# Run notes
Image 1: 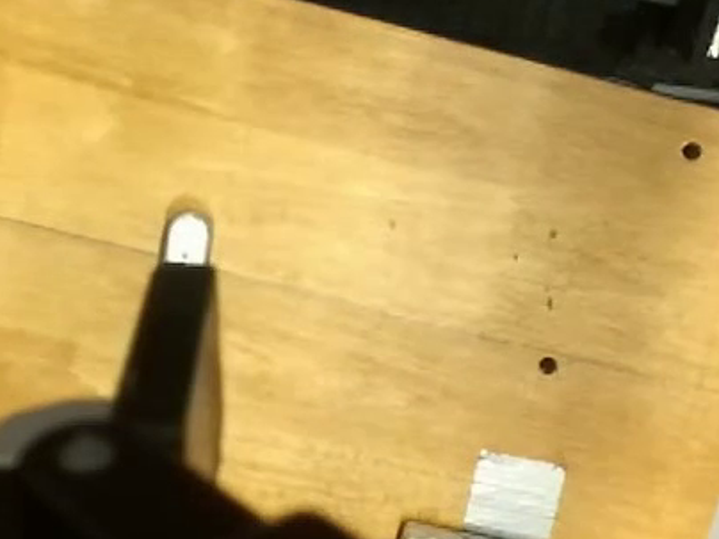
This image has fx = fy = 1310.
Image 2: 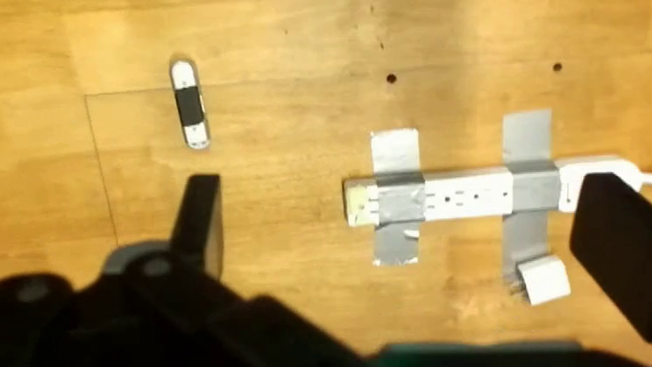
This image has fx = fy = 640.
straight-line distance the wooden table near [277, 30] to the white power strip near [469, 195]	24.5 cm
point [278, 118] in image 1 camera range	66.1 cm
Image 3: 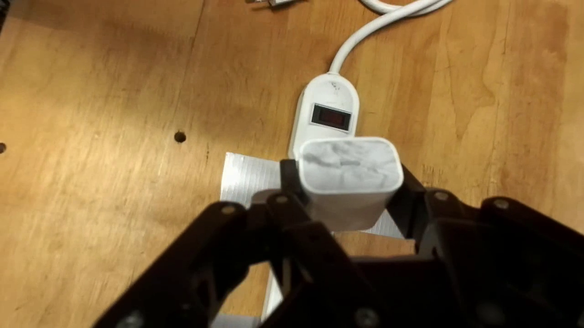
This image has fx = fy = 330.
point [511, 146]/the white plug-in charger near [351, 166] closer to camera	The white plug-in charger near [351, 166]
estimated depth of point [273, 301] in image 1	67.7 cm
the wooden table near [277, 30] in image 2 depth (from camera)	60.0 cm
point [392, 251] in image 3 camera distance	30.7 cm
